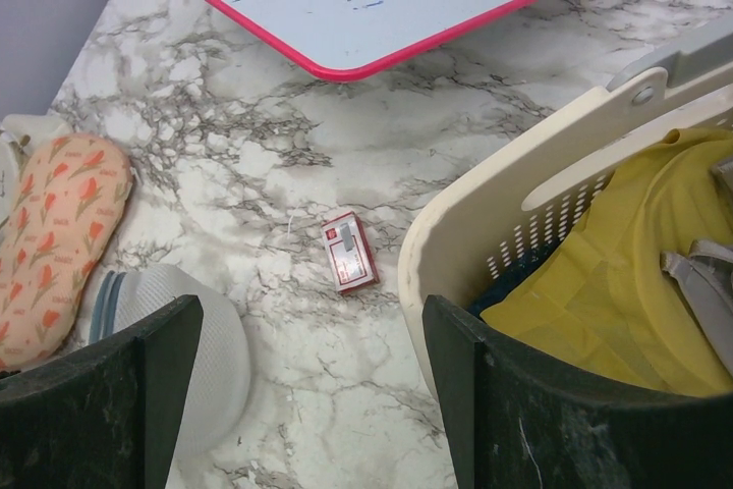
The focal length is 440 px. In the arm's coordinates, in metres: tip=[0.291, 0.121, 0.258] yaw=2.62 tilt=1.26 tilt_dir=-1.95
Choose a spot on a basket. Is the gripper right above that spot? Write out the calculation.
Basket: at (511, 208)
Where the gripper would land: (439, 364)
Gap right in the picture ≈ 0.069 m
Gap up in the picture ≈ 0.060 m
Picture right, in the arm's axes = (cos(yaw), sin(yaw)) = (cos(2.62), sin(2.62)) = (-0.867, 0.498)
Picture up, in the arm's axes = (-sin(yaw), cos(yaw)) = (-0.498, -0.867)
Move = gap right × picture right + gap up × picture up = 0.069 × (-0.867, 0.498) + 0.060 × (-0.498, -0.867) = (-0.090, -0.018) m
Goal = tip + move = (0.291, 0.121) + (-0.090, -0.018) = (0.201, 0.103) m
Length of the move = √((-0.090)² + (-0.018)²) = 0.092 m
Lined up (within 0.02 m)? 0.092 ≥ 0.02, so no
